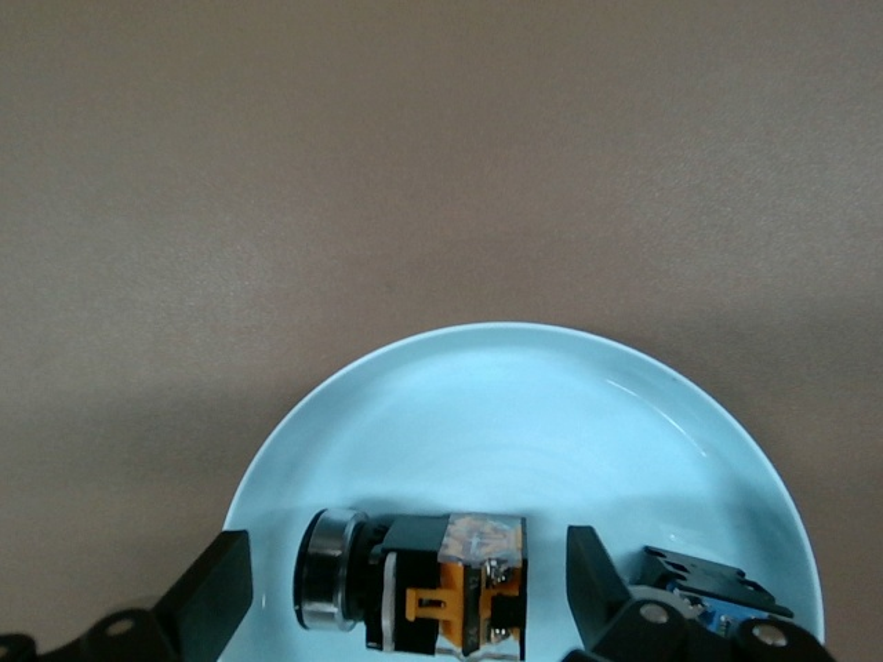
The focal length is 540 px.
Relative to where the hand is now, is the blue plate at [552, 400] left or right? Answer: right
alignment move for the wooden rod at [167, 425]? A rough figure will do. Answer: wooden rod not visible
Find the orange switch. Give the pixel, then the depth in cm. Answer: [450, 603], 14cm
